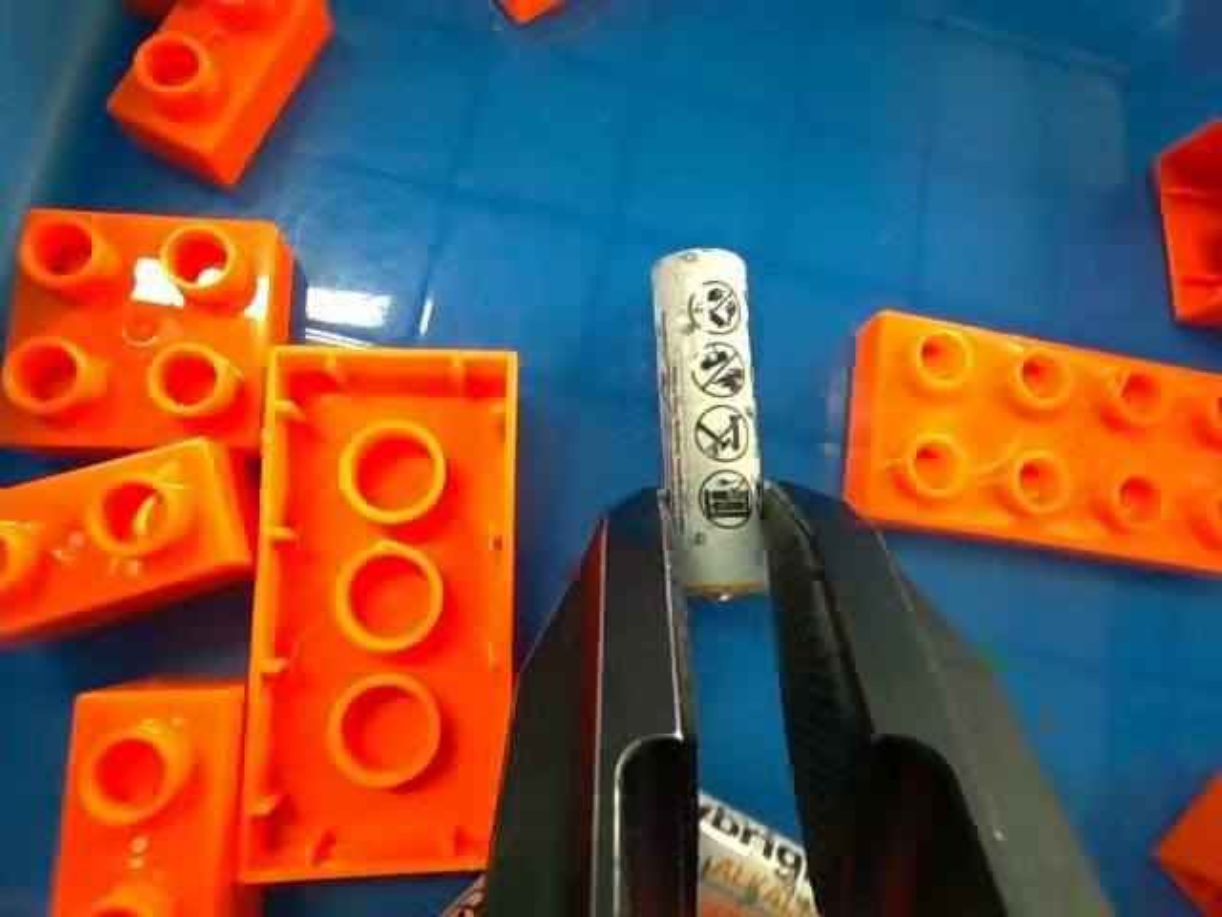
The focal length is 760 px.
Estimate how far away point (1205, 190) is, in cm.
14.9
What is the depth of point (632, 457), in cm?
11.9
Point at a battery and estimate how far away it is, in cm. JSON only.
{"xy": [707, 373], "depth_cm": 10.6}
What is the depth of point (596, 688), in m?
0.064
